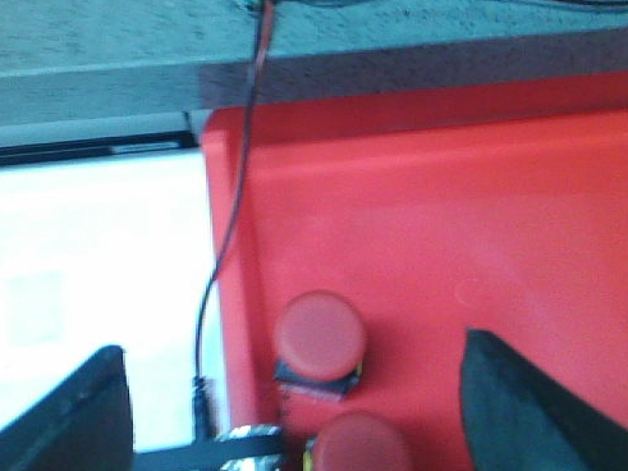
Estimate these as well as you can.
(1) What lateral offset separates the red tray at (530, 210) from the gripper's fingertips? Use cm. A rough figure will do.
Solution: Approximately 14cm right.
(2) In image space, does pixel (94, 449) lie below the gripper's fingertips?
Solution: Yes.
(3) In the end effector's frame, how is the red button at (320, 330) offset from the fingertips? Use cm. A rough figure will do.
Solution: It's 1cm right, 7cm down and 13cm forward in the gripper's frame.
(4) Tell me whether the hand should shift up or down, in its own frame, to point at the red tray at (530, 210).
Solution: In the gripper's frame, pointing straight at the red tray at (530, 210) requires the gripper to move down.
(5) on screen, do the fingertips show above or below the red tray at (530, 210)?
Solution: In the picture, the fingertips are below the red tray at (530, 210).
